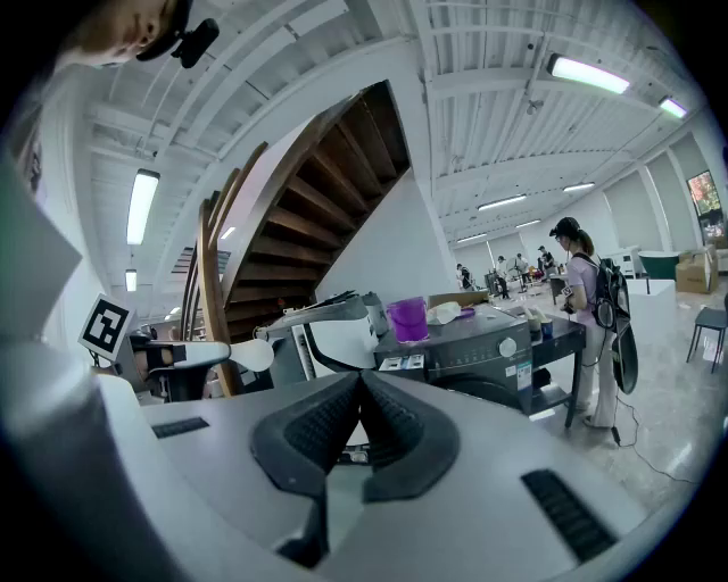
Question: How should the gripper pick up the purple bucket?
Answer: Grip it gently by the rim and keep it upright so nothing inside spills.

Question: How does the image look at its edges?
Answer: The edges are curved by a fisheye lens and fade to black in the corners.

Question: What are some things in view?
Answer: Staircase, purple bucket, washing machine, people, cardboard box, stool

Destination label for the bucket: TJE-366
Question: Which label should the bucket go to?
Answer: TJE-366

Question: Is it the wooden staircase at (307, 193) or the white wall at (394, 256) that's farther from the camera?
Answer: the white wall

